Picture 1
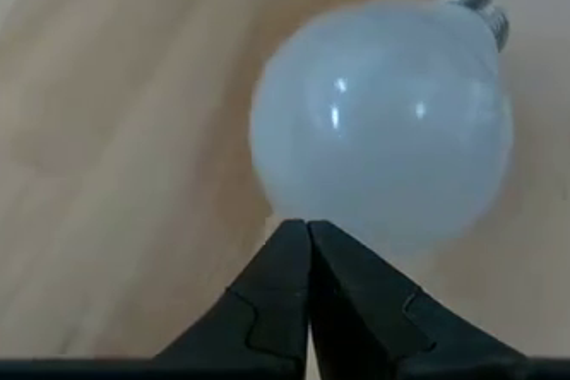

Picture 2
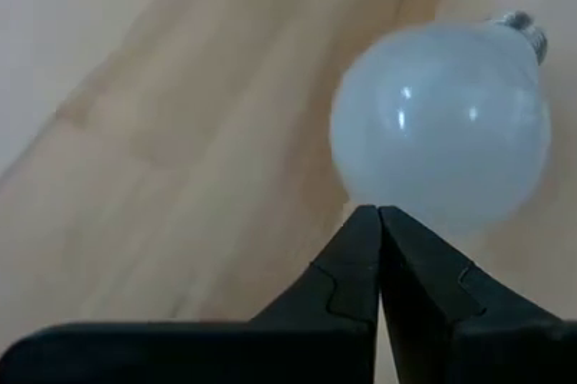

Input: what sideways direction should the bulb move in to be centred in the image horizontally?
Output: left
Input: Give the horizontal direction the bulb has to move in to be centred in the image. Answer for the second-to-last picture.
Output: left
